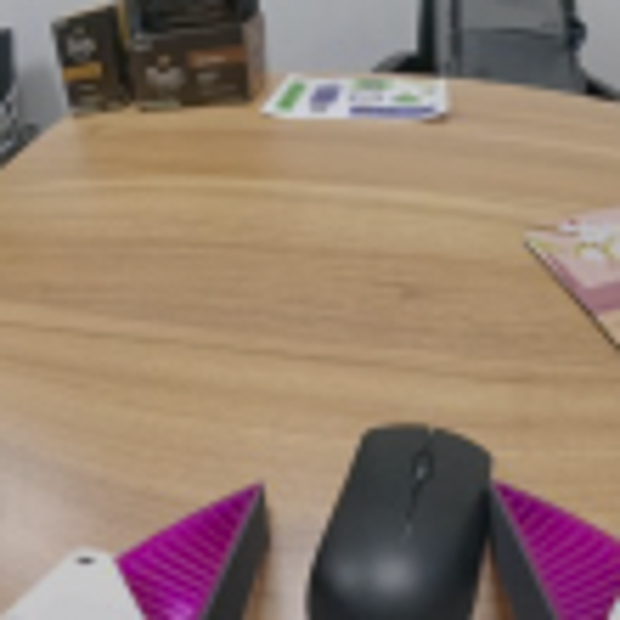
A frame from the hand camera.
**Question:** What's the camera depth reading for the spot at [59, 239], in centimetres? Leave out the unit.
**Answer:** 37.1

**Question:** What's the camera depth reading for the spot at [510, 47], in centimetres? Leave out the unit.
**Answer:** 96.3

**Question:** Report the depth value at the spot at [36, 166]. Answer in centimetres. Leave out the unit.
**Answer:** 49.2

